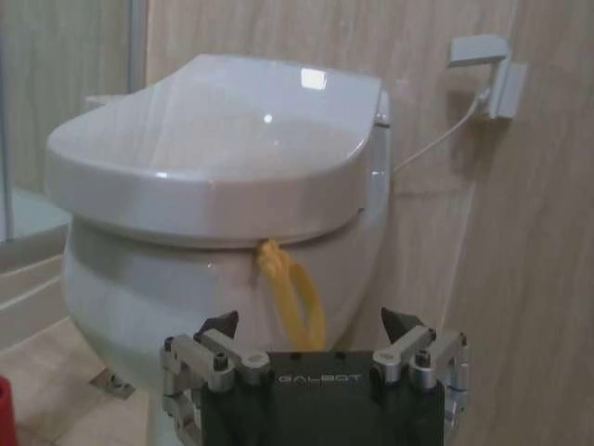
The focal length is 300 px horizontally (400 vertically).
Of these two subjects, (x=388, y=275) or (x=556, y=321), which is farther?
(x=388, y=275)

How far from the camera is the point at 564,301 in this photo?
40.0 centimetres

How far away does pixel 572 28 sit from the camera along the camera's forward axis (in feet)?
1.663

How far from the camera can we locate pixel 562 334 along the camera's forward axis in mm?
392

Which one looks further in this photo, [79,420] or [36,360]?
[36,360]

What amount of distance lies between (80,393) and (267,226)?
55.8cm

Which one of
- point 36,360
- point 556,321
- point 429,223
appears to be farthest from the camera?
point 429,223

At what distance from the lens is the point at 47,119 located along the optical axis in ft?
2.647

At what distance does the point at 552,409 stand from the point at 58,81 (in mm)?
1170

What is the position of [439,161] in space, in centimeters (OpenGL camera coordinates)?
(36.8, 12.7, -78.7)

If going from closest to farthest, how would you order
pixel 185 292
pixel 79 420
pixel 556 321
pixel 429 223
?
1. pixel 185 292
2. pixel 556 321
3. pixel 79 420
4. pixel 429 223

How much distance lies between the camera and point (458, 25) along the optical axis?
2.512 ft

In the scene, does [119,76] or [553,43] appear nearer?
[553,43]

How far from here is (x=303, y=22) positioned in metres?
0.861

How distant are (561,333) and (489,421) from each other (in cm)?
19.6

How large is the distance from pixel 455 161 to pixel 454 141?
0.039 meters

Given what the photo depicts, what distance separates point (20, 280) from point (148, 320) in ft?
2.559

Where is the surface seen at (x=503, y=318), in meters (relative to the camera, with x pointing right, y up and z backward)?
(0.374, -0.127, -0.545)

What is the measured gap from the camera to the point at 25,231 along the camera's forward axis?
77.1cm

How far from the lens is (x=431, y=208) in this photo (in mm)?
791

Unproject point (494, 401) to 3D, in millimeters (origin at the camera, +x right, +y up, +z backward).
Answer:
(340, -231, -518)

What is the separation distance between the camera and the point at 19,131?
0.748 metres

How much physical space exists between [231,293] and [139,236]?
8.2 cm
